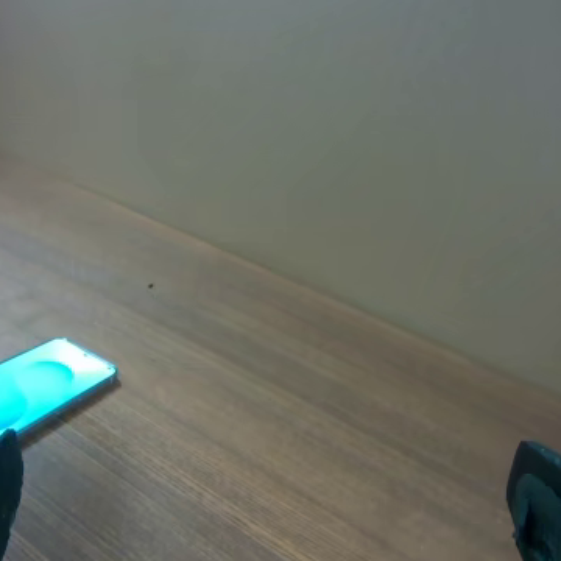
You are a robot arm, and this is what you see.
Is the phone at (27, 388) beyond where the jaws end up after a 50 centimetres advance along their pointing direction? -> nope
what sideways move puts the gripper in line with the phone at (27, 388)? Answer in cm. No need to be exact. -> 17 centimetres to the left
